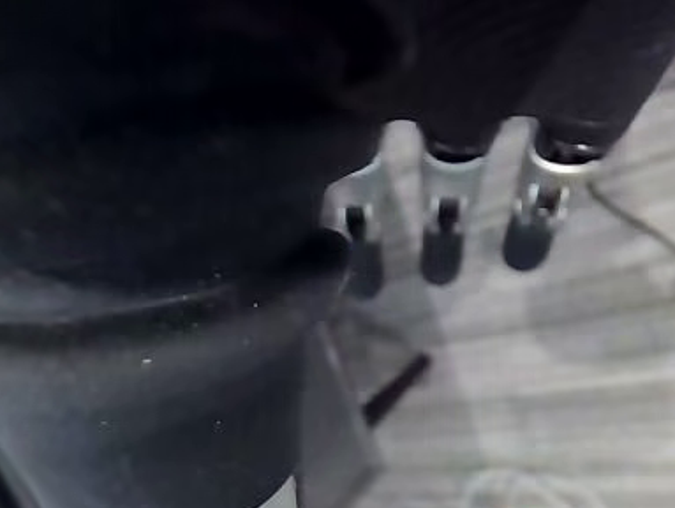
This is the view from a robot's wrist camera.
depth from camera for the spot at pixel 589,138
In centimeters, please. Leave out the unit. 9.6
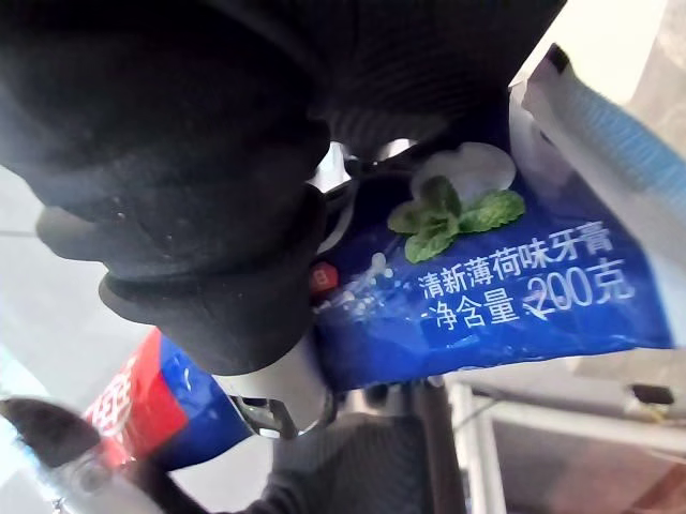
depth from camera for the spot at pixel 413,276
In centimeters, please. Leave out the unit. 9.7
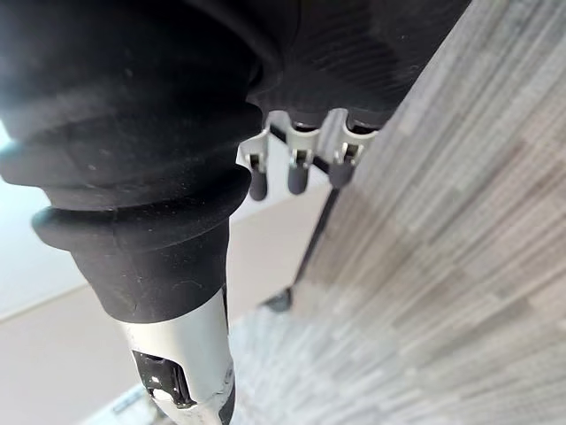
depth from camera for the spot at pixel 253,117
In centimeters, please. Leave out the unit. 6.3
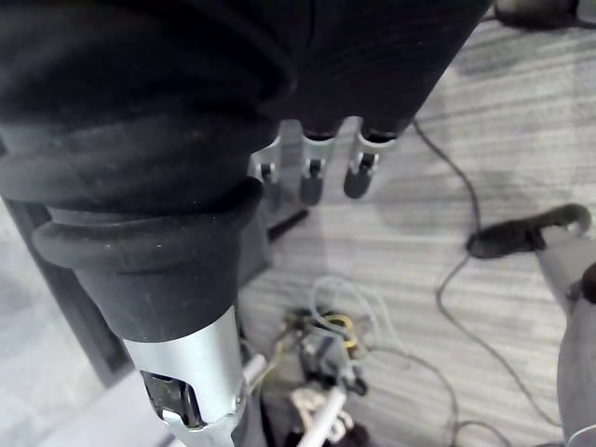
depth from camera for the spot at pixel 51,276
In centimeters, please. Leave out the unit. 28.1
